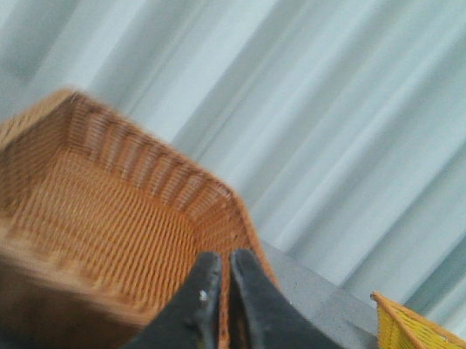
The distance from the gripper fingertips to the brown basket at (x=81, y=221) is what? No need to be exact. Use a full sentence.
Distance from the claw tips to the brown basket is estimated at 28 cm.
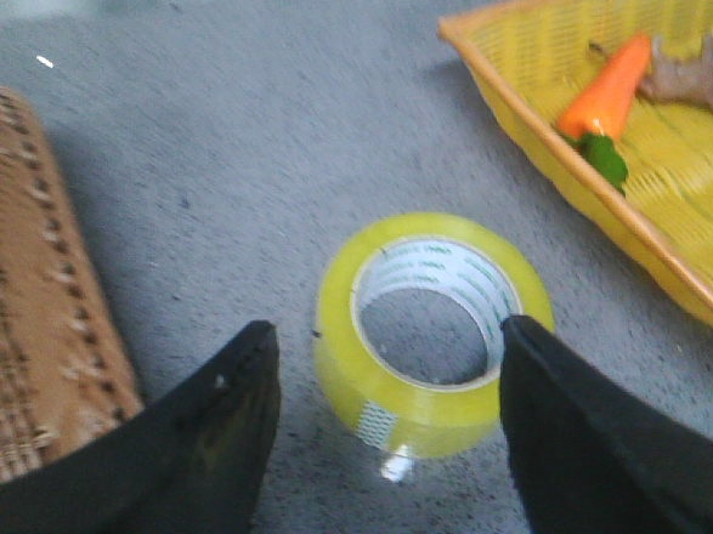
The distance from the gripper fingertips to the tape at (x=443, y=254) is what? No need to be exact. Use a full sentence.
Distance from the claw tips to the tape is estimated at 20 cm.
